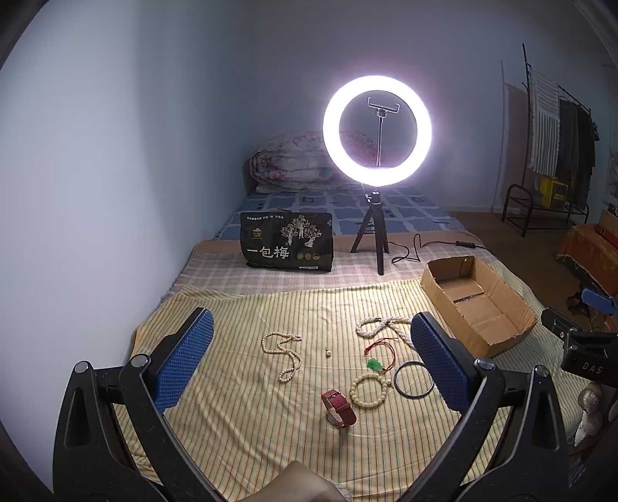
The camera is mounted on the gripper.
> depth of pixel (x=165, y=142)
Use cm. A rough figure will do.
51
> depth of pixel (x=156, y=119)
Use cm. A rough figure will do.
45
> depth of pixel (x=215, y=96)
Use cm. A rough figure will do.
79
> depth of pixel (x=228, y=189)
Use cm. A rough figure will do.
103
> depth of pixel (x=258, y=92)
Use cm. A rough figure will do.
149
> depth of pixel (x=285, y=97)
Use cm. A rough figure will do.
151
